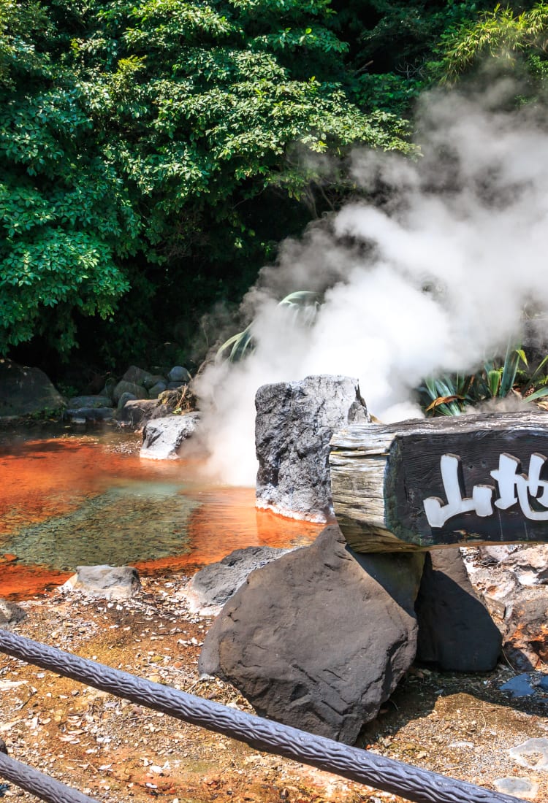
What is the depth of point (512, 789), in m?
2.53
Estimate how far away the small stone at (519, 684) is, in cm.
328.9
